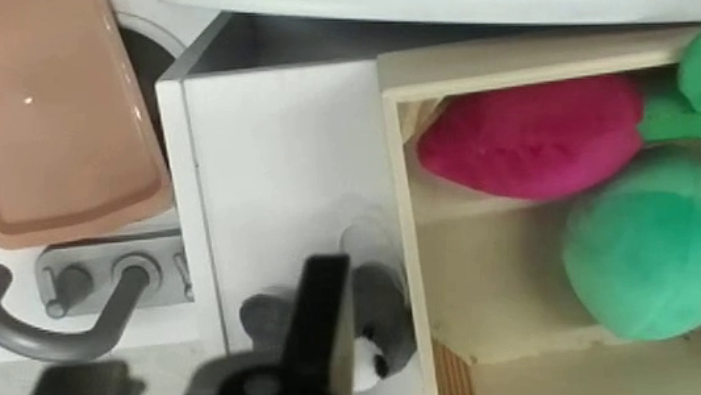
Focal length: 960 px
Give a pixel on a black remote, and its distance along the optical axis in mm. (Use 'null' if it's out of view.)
null
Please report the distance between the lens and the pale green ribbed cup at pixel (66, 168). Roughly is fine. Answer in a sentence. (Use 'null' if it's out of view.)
null
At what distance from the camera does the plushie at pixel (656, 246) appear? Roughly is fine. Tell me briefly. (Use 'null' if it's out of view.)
Looks like 301 millimeters.
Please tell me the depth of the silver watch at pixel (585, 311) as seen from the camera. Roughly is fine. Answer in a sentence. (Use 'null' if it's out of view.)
null
